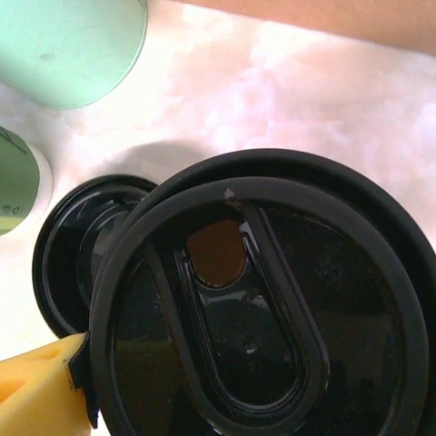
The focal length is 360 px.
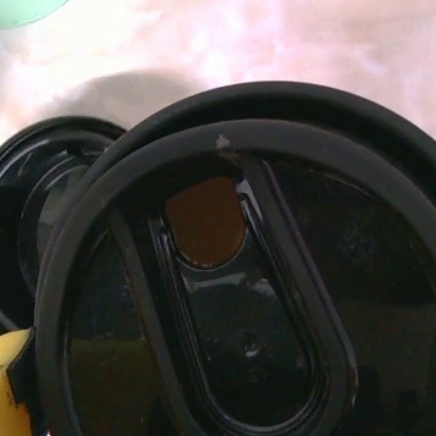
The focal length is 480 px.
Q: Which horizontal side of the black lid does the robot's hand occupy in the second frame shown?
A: right
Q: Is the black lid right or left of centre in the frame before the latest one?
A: left
